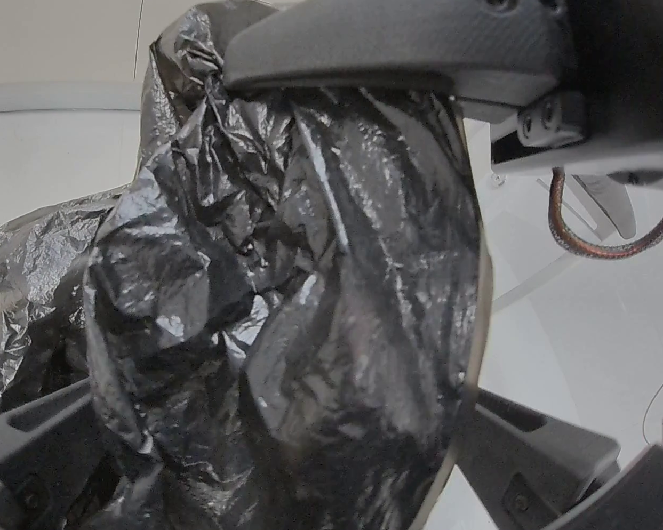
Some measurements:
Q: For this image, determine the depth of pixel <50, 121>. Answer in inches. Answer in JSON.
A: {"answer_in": 14.1}
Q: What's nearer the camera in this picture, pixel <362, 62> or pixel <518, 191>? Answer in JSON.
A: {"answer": "pixel <362, 62>"}
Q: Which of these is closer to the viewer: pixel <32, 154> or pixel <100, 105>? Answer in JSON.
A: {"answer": "pixel <32, 154>"}
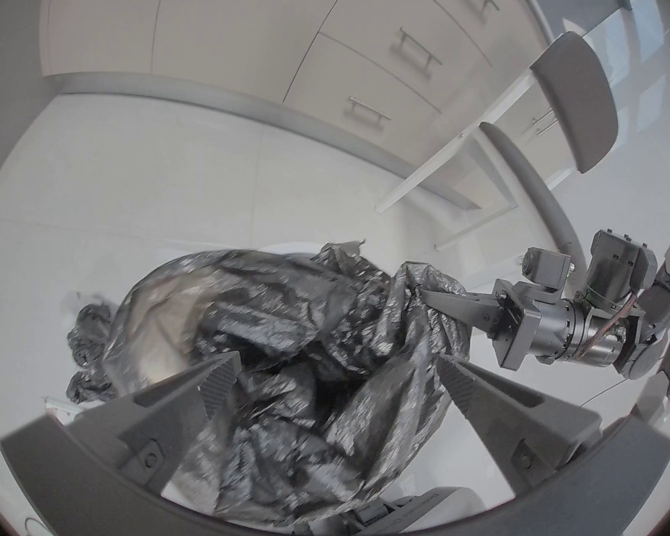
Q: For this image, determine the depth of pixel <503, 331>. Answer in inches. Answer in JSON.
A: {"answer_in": 5.6}
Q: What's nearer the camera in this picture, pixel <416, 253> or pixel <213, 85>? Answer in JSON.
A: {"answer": "pixel <213, 85>"}
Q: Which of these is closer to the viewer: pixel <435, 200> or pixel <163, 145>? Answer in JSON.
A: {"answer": "pixel <163, 145>"}
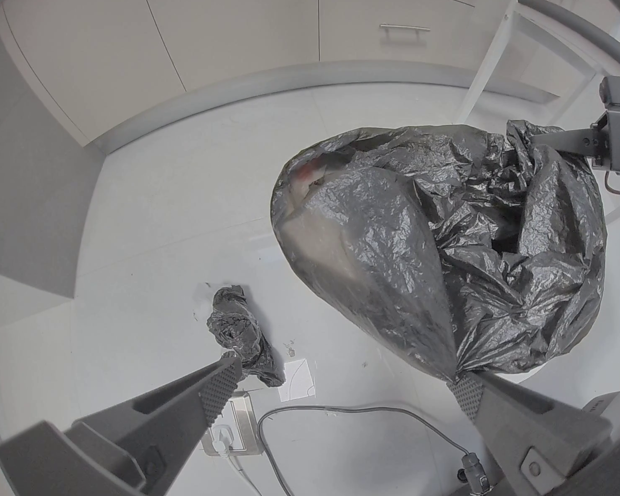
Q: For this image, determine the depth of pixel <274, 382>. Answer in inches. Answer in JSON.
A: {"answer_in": 12.2}
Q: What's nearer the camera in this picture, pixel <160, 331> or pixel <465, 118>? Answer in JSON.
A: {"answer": "pixel <160, 331>"}
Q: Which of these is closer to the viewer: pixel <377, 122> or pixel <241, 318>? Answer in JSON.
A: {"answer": "pixel <241, 318>"}
